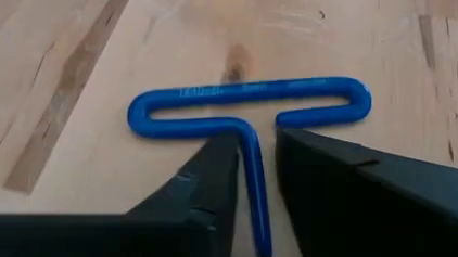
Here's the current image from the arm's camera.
What's the left-right and up-down distance between where the gripper is pointing and the black-and-blue handle at pixel (344, 87)?
=> right by 1.2 inches, up by 0.5 inches
